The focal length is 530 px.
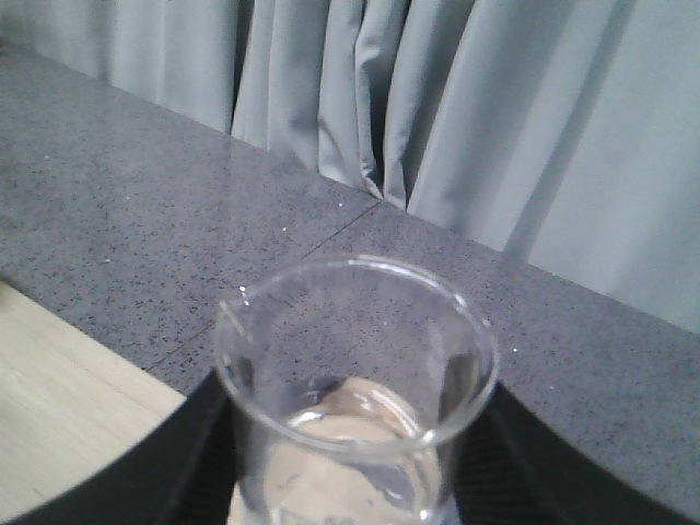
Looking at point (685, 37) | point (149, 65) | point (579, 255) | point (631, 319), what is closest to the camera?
point (685, 37)

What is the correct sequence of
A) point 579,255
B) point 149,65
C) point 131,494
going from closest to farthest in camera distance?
point 131,494 → point 579,255 → point 149,65

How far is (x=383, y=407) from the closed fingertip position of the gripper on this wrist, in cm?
1.4

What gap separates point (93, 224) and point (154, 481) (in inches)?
14.88

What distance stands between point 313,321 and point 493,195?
17.50 inches

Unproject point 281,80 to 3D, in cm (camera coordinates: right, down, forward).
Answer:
(-7.5, -17.6, 55.5)

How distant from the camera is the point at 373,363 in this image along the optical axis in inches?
4.99

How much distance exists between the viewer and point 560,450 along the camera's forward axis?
0.262 feet

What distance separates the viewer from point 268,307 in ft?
0.373

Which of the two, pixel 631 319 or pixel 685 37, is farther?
pixel 631 319

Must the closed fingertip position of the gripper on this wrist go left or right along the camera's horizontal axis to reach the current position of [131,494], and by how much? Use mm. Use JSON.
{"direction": "left", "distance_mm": 28}

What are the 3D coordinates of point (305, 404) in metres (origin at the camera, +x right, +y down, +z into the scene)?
(-0.012, 0.037, 0.131)

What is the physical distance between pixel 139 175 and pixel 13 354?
25.8 cm

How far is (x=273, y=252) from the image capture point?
1.417 feet

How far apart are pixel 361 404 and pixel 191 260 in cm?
29.3

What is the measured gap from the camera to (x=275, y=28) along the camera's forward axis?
0.533 meters

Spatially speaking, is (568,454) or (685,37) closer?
(568,454)

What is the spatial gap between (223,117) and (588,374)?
1.525 ft

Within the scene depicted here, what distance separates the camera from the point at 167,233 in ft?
1.375

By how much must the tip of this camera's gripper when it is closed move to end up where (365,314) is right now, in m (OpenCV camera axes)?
(0.002, -0.018, 0.002)

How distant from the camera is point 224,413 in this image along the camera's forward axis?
0.304 ft

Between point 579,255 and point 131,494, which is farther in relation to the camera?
point 579,255

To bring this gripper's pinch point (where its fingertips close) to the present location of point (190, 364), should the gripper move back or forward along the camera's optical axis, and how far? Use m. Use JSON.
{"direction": "forward", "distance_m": 0.191}

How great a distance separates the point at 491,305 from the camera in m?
0.438

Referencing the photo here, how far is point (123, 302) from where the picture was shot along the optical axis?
340mm

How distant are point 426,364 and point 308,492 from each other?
0.129 ft

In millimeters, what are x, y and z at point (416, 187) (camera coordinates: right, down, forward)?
(63, -65, 545)
